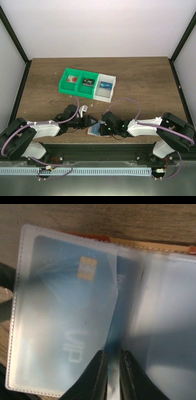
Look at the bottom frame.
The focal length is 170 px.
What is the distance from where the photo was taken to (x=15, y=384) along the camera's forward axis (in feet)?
0.365

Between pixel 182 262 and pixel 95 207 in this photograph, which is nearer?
pixel 182 262

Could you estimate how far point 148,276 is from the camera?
8.2 centimetres

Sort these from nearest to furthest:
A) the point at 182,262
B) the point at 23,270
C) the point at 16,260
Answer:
the point at 182,262 < the point at 23,270 < the point at 16,260

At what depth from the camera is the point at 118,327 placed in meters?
0.093

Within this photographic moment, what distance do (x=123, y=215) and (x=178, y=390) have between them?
98 mm

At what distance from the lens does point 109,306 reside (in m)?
0.092

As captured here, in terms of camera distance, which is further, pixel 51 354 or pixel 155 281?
pixel 51 354

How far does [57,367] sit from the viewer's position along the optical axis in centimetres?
10.5

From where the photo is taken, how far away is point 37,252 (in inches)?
3.57

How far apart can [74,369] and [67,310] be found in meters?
0.038

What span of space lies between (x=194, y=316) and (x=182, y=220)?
46 millimetres

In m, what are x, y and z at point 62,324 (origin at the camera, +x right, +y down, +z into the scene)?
(-0.020, 0.013, 0.099)

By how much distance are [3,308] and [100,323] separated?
0.053m

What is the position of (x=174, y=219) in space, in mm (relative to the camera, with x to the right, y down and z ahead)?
(37, -41, 79)

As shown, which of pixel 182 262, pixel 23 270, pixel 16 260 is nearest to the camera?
pixel 182 262

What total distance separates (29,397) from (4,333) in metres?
0.069

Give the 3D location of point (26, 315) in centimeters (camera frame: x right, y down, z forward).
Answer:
(-4.0, 0.8, 9.8)

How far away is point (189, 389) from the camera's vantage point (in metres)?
0.077

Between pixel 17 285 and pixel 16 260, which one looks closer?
pixel 17 285

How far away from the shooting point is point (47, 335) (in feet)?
0.333

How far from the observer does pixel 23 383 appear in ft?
0.363

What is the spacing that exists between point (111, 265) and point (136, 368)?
51 mm
